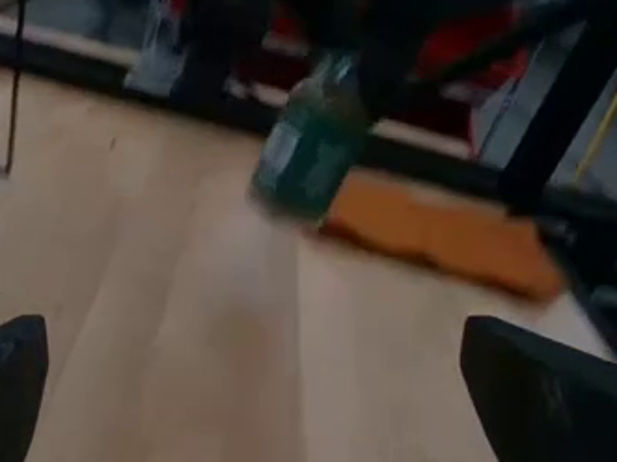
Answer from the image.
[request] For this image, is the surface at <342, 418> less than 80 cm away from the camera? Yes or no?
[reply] yes
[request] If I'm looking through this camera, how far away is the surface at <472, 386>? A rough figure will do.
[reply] 11 cm
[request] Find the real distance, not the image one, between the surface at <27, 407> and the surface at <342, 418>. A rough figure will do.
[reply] 28 cm
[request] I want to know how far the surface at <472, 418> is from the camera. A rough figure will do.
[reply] 39 cm
